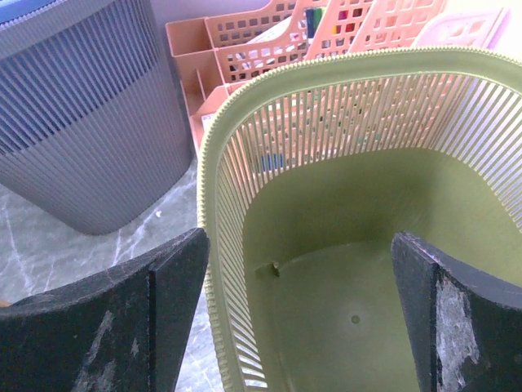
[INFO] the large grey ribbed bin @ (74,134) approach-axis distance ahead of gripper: 17 cm
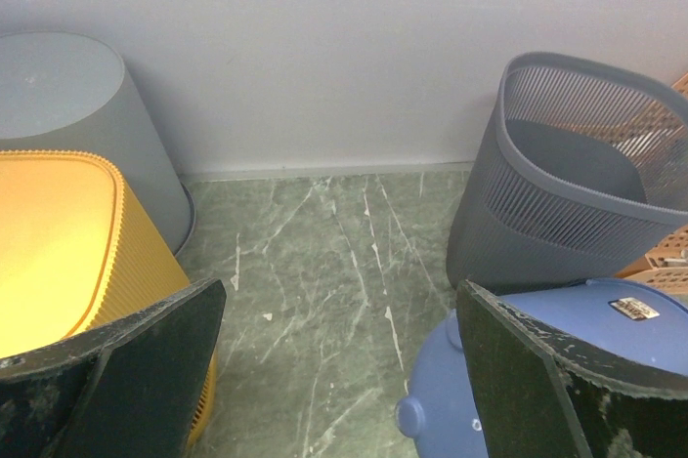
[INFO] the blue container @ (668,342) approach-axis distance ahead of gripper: 9 cm
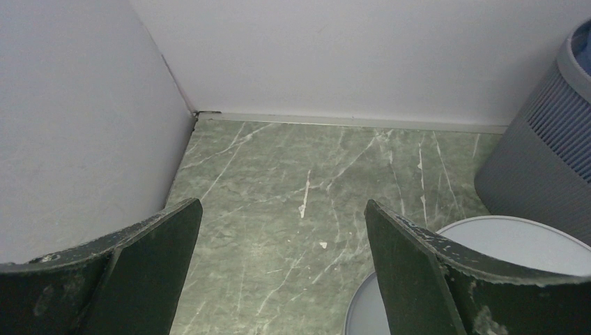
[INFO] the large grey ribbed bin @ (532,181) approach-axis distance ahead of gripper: 17 cm
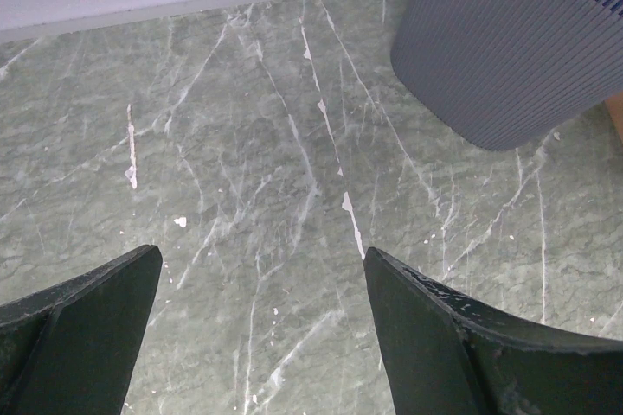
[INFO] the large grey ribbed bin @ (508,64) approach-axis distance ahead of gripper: 21 cm
